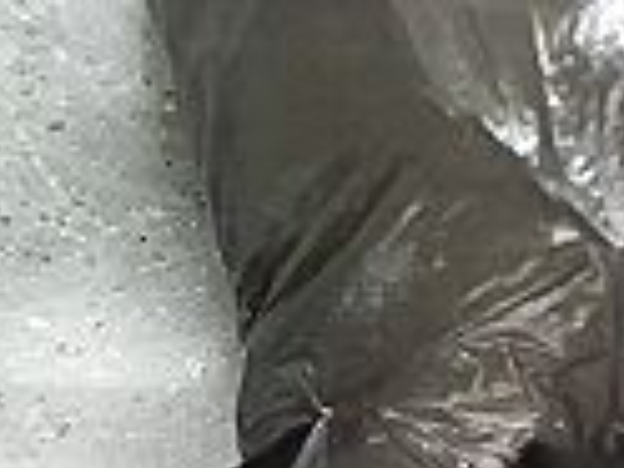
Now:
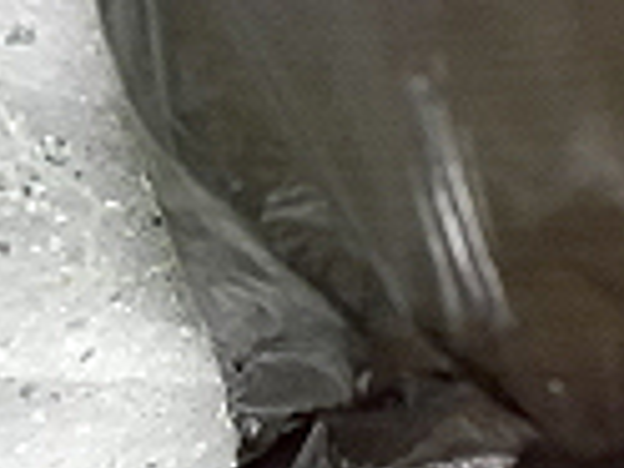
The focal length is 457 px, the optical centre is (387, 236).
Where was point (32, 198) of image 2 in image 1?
[64, 227]
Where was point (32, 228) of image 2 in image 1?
[64, 246]
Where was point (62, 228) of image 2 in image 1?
[83, 246]
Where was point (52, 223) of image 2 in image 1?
[76, 242]
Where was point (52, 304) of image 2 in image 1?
[77, 293]
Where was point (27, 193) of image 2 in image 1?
[61, 224]
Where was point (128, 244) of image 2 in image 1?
[124, 254]
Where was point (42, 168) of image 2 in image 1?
[70, 208]
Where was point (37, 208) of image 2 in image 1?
[67, 233]
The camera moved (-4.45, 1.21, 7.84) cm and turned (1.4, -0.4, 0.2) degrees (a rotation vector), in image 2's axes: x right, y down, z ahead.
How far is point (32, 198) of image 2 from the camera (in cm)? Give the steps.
In image 1: (64, 227)
Lens distortion: small
Without the rotation = (64, 227) rotated by (-1.4, 0.4, -0.2) degrees = (69, 239)
Disparity in y = 239 - 198 = 41 px
Pixels from centre = 239 - 236 = 3 px
Depth = (focal length · move down - pixels from centre · move ahead) / disparity = (457 · 1.21 - 3 · 7.84) / 41 = (552.97 - 23.52) / 41 = 529.45 / 41 = 12.9 cm
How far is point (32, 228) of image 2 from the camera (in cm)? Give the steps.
In image 1: (64, 246)
Lens distortion: small
Without the rotation = (64, 246) rotated by (-1.4, 0.4, -0.2) degrees = (69, 258)
Disparity in x = 69 - 32 = 37 px
Pixels from centre = 69 - 387 = -318 px
Depth = (focal length · move right - pixels from centre · move ahead) / disparity = (457 · (-4.45) - (-318) · 7.84) / 37 = (-2033.65 - (-2493.12)) / 37 = 459.47 / 37 = 12.4 cm
